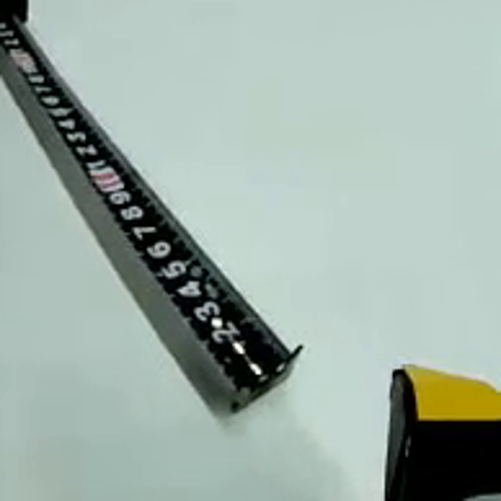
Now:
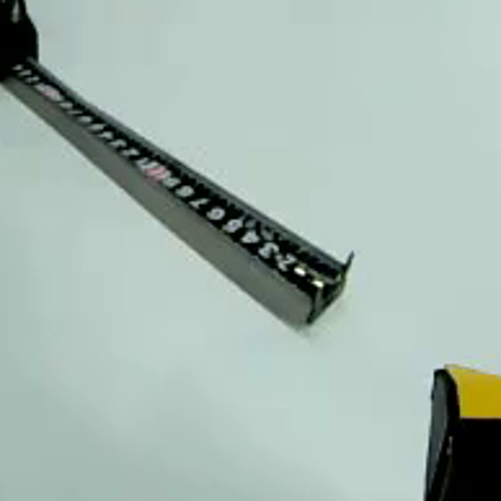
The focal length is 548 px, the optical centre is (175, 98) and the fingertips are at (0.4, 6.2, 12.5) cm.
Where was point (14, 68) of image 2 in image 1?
out of view
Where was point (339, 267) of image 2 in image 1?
[285, 354]
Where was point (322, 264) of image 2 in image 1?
[266, 345]
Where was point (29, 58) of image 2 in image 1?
[15, 16]
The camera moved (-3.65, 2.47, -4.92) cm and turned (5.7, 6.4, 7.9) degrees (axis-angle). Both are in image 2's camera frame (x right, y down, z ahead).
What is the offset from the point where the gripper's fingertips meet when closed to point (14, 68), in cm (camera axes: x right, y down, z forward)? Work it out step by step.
Match in image 1: out of view, so can't triangulate
Estimated depth: about 35.3 cm
Right of the camera: about -10.7 cm
Down from the camera: about -2.0 cm
From the fingertips = (right, down, depth) - fingertips = (-10.7, -2.0, 35.3) - (0.4, 6.2, 12.5) = (-11.1, -8.2, 22.8) cm
Between the fingers? no
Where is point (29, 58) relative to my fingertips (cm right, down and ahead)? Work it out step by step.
Match in image 1: (15, 16)
Lens distortion: small
Without the rotation = (15, 16) rotated by (-5.7, -6.4, -7.9) degrees = (-59, 97)
Disparity in x = -59 - 29 = -88 px
Pixels from centre = -59 - 175 = -234 px
Depth = (focal length * move right - pixels from centre * move ahead) / disparity = (548 * (-3.65) - (-234) * (-4.92)) / (-88) = (-2000.2 - 1151.28) / (-88) = -3151.48 / (-88) = 35.8 cm
Right of the camera: about -9.8 cm
Down from the camera: about -2.7 cm
From the fingertips = (right, down, depth) - fingertips = (-9.8, -2.7, 35.8) - (0.4, 6.2, 12.5) = (-10.2, -8.9, 23.3) cm
Between the fingers? no
